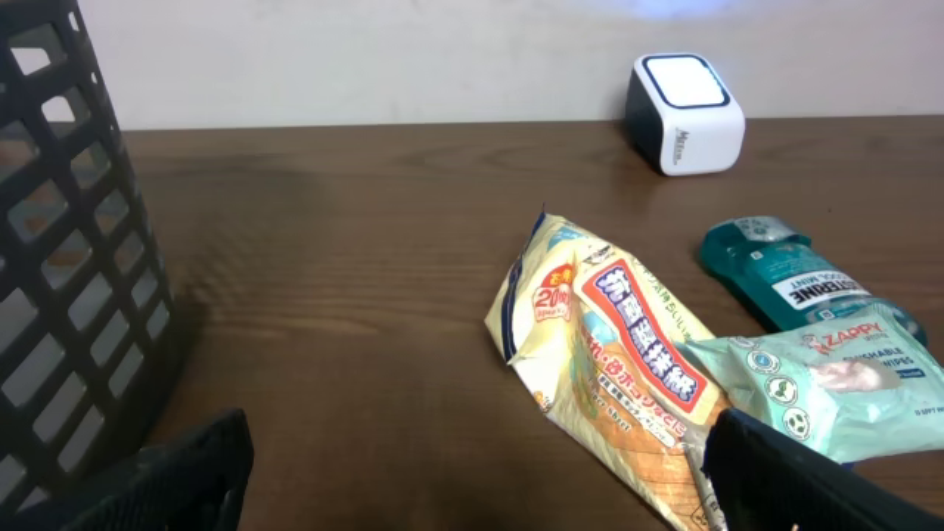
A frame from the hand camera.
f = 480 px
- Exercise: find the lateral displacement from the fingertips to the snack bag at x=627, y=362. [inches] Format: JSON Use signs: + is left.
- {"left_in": -2.9}
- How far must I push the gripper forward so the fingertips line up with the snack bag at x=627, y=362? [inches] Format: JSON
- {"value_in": 4.6}
